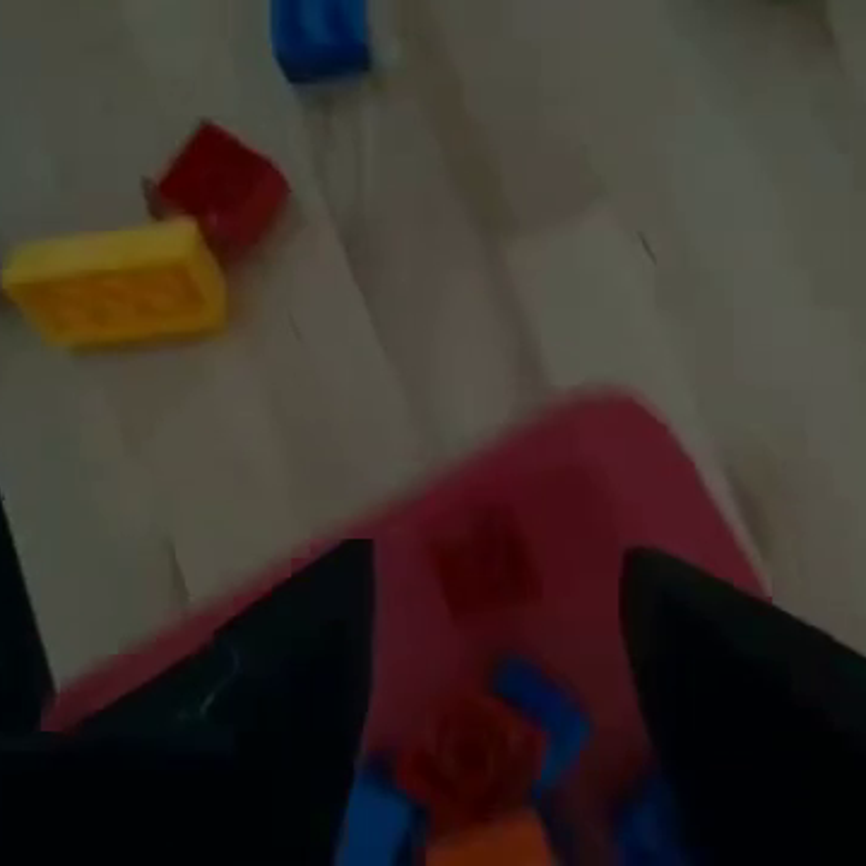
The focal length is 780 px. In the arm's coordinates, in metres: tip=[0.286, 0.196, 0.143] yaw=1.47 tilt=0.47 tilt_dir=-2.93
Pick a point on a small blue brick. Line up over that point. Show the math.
Small blue brick: at (518, 684)
Where the gripper would land: (538, 534)
Offset right in the image ≈ -0.007 m
Offset up in the image ≈ -0.045 m
Image right, in the arm's axes = (cos(yaw), sin(yaw)) = (cos(1.47), sin(1.47)) = (0.101, 0.995)
Image up, in the arm's axes = (-sin(yaw), cos(yaw)) = (-0.995, 0.101)
Move = offset right · image right + offset up · image up = -0.007 · (0.101, 0.995) + (-0.045) · (-0.995, 0.101) = (0.044, -0.012) m
Goal = tip + move = (0.286, 0.196) + (0.044, -0.012) = (0.330, 0.184) m
Length of the move = √(0.044² + (-0.012)²) = 0.046 m
Lined up to begin with (within 0.02 m)? 0.046 ≥ 0.02, so no
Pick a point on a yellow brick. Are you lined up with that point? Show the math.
Yellow brick: at (114, 287)
Where the gripper would land: (538, 534)
Offset right in the image ≈ -0.136 m
Offset up in the image ≈ 0.080 m
Image right, in the arm's axes = (cos(yaw), sin(yaw)) = (cos(1.47), sin(1.47)) = (0.101, 0.995)
Image up, in the arm's axes = (-sin(yaw), cos(yaw)) = (-0.995, 0.101)
Move = offset right · image right + offset up · image up = -0.136 · (0.101, 0.995) + 0.080 · (-0.995, 0.101) = (-0.093, -0.127) m
Goal = tip + move = (0.286, 0.196) + (-0.093, -0.127) = (0.193, 0.069) m
Length of the move = √((-0.093)² + (-0.127)²) = 0.157 m
Lined up (within 0.02 m)? 0.157 ≥ 0.02, so no
